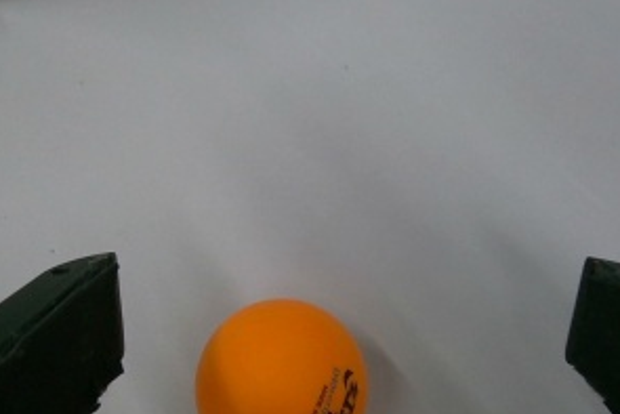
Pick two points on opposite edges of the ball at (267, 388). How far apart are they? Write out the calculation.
True span ≈ 3.7 cm
Edge pixels: (196, 388), (366, 388)
Span in pixels = 366 - 196 = 170 px
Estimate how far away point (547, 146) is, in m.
0.159
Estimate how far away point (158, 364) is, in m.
0.128
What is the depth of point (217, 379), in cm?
9.7
